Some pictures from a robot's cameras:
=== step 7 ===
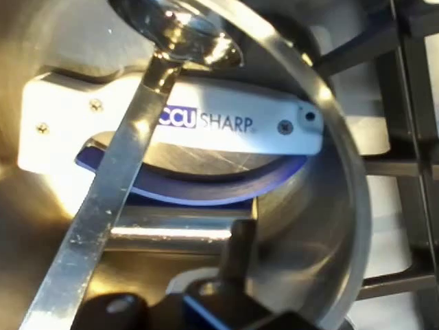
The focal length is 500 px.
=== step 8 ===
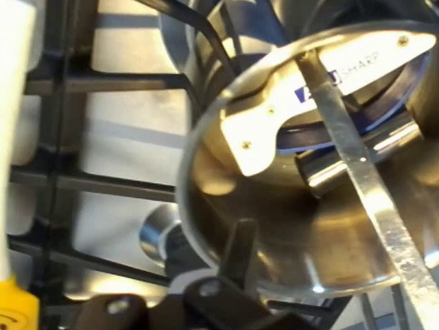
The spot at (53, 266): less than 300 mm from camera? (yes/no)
no

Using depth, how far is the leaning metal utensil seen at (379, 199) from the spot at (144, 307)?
about 198 mm

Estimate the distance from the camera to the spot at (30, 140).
about 363 mm

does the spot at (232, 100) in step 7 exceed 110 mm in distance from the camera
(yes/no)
yes

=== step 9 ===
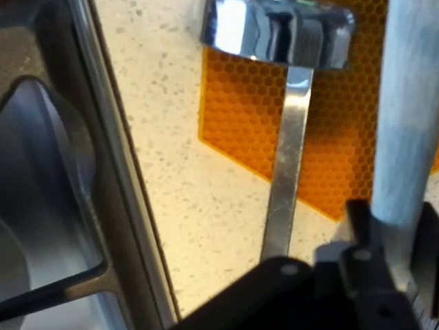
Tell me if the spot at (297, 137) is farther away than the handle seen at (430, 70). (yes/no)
yes

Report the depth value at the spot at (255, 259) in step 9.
about 305 mm

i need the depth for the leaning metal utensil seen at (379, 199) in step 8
about 277 mm

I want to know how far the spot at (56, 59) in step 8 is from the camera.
about 313 mm

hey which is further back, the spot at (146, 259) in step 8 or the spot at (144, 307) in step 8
the spot at (146, 259) in step 8

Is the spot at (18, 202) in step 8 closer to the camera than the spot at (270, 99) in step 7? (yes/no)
no

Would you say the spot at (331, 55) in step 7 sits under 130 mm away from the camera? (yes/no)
no

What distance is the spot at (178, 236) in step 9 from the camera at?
about 291 mm

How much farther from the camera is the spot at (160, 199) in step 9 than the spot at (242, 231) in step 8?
137 mm

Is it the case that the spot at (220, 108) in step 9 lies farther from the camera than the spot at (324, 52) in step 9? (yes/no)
yes

